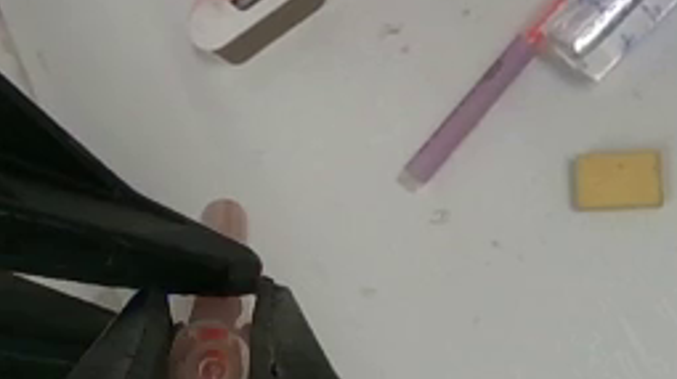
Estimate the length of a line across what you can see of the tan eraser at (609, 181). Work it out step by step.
True span ≈ 3.3 cm
Edge pixels: (574, 181), (662, 181)
Span in pixels = 662 − 574 = 88 px
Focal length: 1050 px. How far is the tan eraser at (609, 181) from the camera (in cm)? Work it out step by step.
Depth = focal length × true span ÷ span in pixels = 1050 × 3.3 ÷ 88 = 39.4 cm
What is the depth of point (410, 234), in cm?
46.3
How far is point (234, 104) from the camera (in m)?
0.510
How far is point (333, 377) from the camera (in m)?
0.107
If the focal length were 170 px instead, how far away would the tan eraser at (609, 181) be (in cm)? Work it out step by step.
Depth = focal length × true span ÷ span in pixels = 170 × 3.3 ÷ 88 = 6.4 cm
